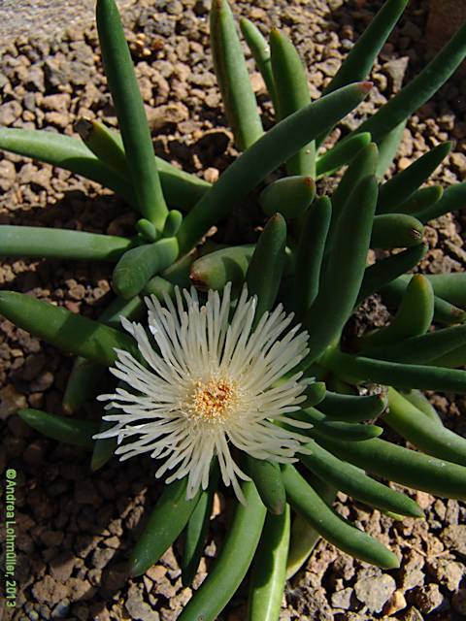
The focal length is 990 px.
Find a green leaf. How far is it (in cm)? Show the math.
Pixel: (265, 160)
Opposite edges: (178, 236), (364, 82)
Size in the image = √((364 - 178)² + (236 - 82)²) = 241 px
True size ≈ 4.9 cm
Depth = focal length · true size / size in the image = 990 · 4.9 / 241 = 20.1 cm
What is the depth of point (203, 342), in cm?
18.0
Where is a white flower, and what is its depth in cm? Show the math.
Pixel: (209, 388)
Opposite edges: (94, 437), (304, 332)
Size in the image = √((304 - 94)² + (437 - 332)²) = 235 px
True size ≈ 4.3 cm
Depth = focal length · true size / size in the image = 990 · 4.3 / 235 = 18.1 cm
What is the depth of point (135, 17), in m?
0.27
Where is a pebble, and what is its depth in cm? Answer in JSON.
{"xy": [375, 591], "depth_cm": 21.0}
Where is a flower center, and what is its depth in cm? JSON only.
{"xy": [213, 400], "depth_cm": 18.0}
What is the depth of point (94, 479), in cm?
21.6
